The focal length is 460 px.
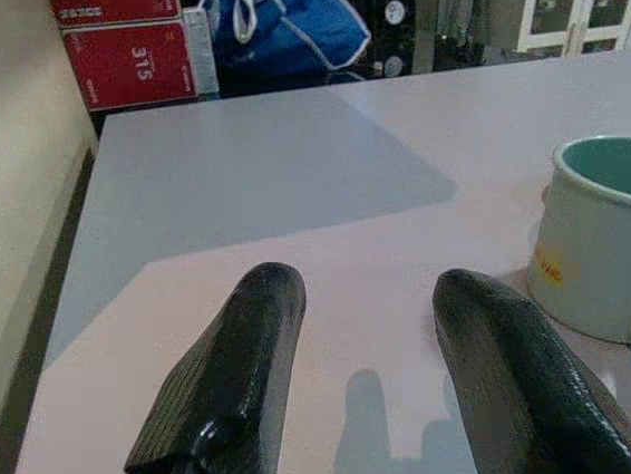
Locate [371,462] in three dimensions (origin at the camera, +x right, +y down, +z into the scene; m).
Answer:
(0.023, 0.093, 0.184)

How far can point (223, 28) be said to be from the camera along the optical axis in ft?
2.262

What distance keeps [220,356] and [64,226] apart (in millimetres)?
428

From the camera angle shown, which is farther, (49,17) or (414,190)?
(49,17)

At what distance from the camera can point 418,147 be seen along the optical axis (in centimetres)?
45.6

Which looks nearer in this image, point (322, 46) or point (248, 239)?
point (248, 239)

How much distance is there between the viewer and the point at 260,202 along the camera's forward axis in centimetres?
38.0

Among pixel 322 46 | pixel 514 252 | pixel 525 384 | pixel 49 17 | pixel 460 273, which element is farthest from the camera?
pixel 322 46

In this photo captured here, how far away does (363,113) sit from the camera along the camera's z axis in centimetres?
56.0

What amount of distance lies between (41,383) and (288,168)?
0.268m

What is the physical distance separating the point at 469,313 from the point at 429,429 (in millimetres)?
134

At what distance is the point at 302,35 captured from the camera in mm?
741

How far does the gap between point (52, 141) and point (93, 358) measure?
1.020 ft

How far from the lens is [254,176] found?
16.60 inches

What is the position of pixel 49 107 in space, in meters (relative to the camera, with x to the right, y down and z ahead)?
(-0.274, -0.133, 0.480)

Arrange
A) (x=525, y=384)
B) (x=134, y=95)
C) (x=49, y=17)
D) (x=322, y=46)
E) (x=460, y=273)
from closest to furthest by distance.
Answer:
(x=525, y=384)
(x=460, y=273)
(x=49, y=17)
(x=134, y=95)
(x=322, y=46)

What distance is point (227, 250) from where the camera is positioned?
0.322 metres

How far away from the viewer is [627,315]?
0.686 feet

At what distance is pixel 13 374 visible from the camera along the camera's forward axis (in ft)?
0.919

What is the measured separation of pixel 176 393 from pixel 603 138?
0.859 feet

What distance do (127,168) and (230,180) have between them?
4.42 inches

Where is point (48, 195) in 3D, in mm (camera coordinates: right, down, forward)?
(-238, -37, 414)
